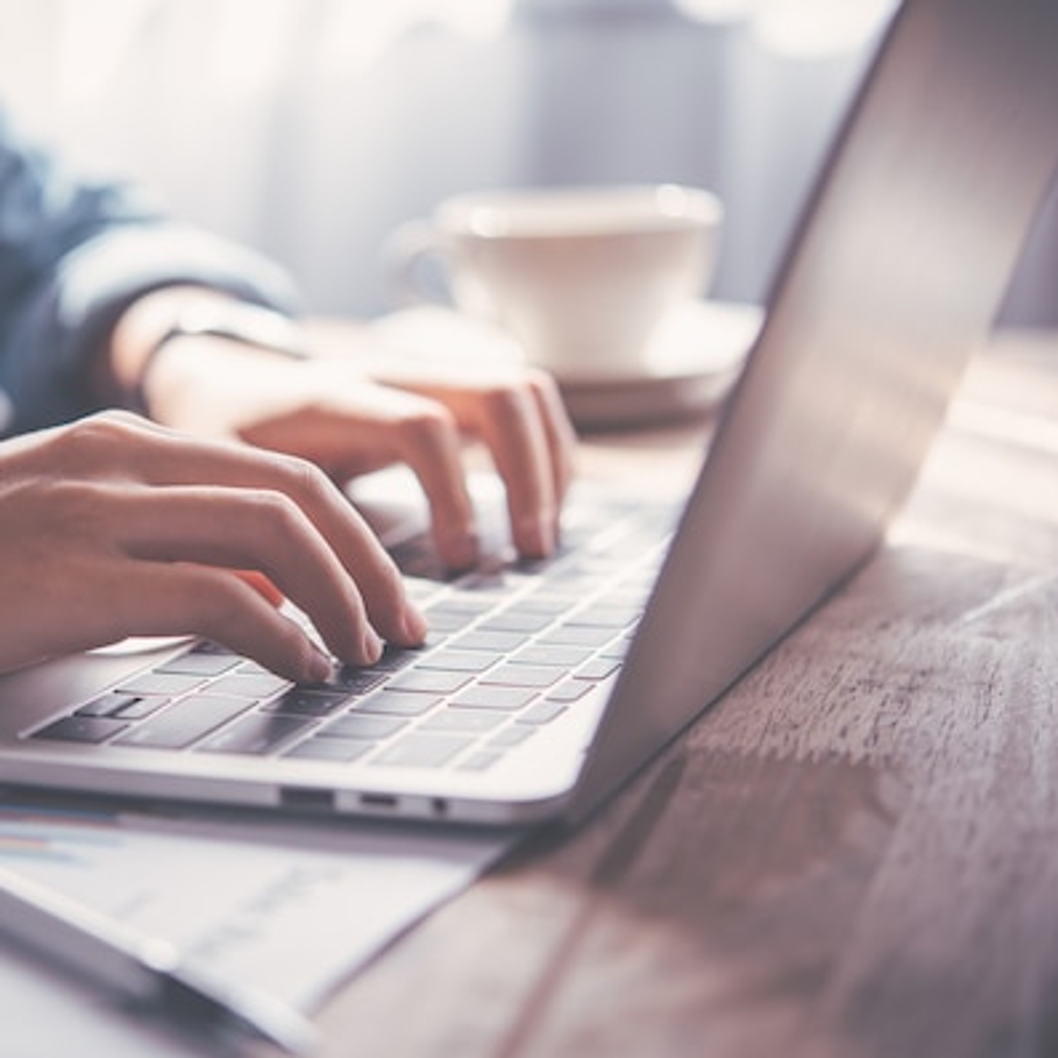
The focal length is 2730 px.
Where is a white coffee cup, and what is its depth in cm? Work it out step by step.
Location: (566, 267)
Edges: (393, 265), (710, 267)
Apparent span = sqrt((710 - 393)**2 + (267 - 265)**2) = 317 px
Physical span ~ 12.7 cm
Distance = focal length * physical span / apparent span = 2730 * 12.7 / 317 = 109.4 cm
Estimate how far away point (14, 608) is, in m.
0.704
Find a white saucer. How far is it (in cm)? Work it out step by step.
Location: (611, 390)
Edges: (377, 342), (736, 369)
Apparent span = sqrt((736 - 377)**2 + (369 - 342)**2) = 360 px
Physical span ~ 14.6 cm
Distance = focal length * physical span / apparent span = 2730 * 14.6 / 360 = 110.7 cm
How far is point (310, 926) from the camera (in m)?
0.594
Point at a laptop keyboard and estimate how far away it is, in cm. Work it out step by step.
Location: (427, 686)
Edges: (27, 734), (646, 595)
Apparent span = sqrt((646 - 27)**2 + (734 - 595)**2) = 634 px
Physical span ~ 16.5 cm
Distance = focal length * physical span / apparent span = 2730 * 16.5 / 634 = 71.0 cm
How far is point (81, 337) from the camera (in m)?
1.109
